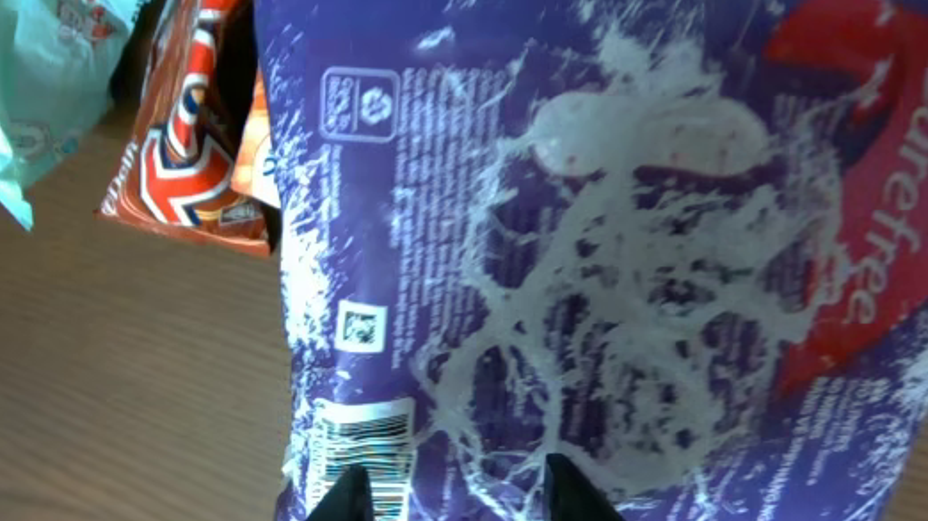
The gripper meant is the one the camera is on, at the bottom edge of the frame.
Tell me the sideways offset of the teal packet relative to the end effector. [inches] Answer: left: 4
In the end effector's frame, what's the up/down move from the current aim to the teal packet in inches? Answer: up: 3
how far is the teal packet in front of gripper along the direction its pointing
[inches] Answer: 4
